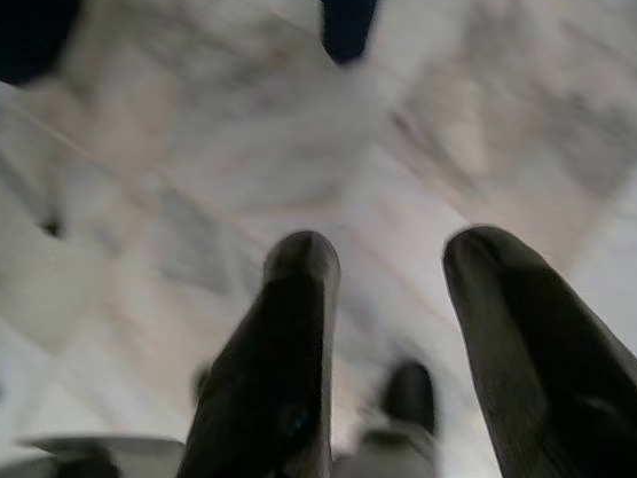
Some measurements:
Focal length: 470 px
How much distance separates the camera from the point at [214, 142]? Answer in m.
roughly 0.788 m

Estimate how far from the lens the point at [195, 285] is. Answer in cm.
roughly 72.2 cm

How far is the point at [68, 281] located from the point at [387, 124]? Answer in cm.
roughly 59.6 cm

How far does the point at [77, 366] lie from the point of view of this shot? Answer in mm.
roughly 769 mm

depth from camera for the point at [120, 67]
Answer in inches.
roughly 33.0 in

